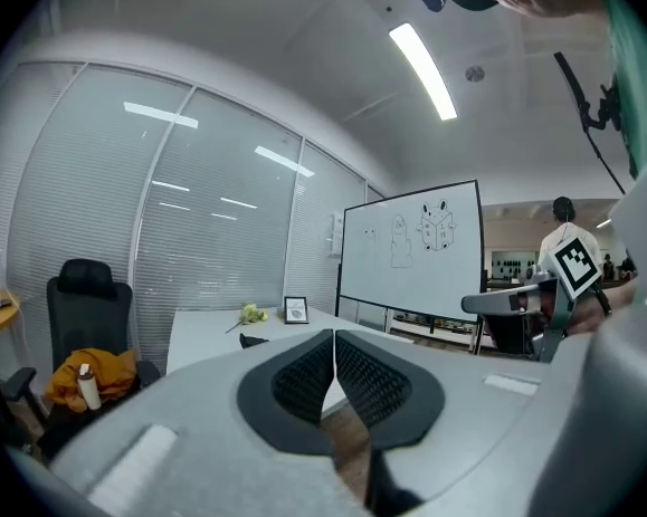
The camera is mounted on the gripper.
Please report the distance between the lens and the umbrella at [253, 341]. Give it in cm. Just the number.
55.6
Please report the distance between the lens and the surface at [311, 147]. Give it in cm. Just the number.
162.4
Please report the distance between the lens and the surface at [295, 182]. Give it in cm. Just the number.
150.5
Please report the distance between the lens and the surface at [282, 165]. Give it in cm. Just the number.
140.1
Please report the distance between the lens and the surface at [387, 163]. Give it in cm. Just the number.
280.7
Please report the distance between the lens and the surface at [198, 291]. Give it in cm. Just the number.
100.0
